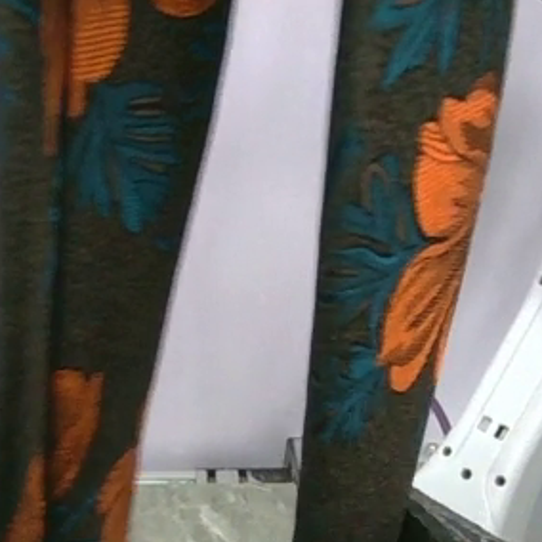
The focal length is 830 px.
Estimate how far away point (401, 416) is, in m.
0.10
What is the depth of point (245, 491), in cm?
73.5
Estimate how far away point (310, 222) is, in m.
0.67
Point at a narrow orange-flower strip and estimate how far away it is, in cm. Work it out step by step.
Location: (453, 138)
Edge pixels: (409, 388), (462, 97)
Size in pixels = √((462 - 409)² + (388 - 97)²) = 296 px
Physical size ≈ 3.5 cm
Depth = focal length × physical size / size in pixels = 830 × 3.5 / 296 = 9.8 cm
